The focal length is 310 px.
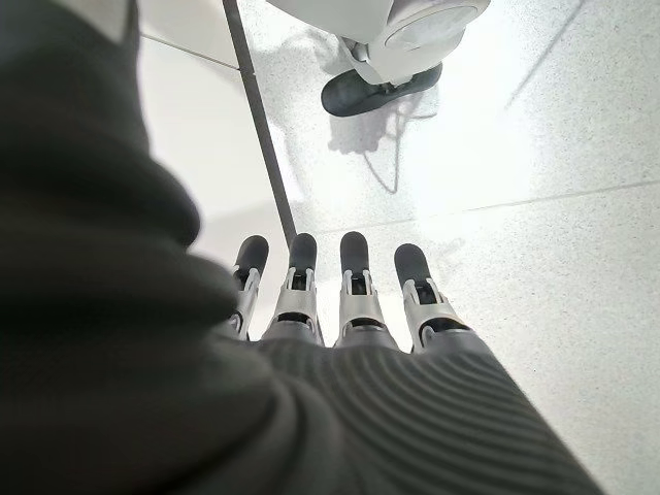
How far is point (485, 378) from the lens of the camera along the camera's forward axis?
0.063m

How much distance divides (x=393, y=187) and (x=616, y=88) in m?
0.324

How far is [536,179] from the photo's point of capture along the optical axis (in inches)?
18.87

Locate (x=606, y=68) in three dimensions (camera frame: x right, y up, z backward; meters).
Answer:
(0.417, 0.253, -0.405)

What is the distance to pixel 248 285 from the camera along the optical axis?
0.347 feet

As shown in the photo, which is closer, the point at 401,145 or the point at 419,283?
the point at 419,283

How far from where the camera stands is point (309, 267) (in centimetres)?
12.7

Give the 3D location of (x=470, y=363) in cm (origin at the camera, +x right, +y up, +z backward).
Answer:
(3.7, -2.4, -6.7)

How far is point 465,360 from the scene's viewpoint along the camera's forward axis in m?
0.068

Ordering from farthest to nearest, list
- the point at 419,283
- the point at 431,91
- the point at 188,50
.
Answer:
the point at 431,91, the point at 188,50, the point at 419,283

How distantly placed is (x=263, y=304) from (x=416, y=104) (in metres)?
0.402

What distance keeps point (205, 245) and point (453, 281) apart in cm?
45.1

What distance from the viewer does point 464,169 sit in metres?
0.508

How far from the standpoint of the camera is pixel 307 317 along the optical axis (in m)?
0.098

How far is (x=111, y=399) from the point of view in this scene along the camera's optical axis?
1.76 inches

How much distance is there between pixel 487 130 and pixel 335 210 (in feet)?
0.905

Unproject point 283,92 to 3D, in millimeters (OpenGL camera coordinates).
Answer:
(-36, 285, -546)

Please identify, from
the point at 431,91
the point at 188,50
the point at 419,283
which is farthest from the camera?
the point at 431,91

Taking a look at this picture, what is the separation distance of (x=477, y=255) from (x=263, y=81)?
49.2 cm

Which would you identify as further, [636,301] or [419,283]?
[636,301]

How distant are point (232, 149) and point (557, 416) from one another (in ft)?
2.466

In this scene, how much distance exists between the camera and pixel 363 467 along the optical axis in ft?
0.155
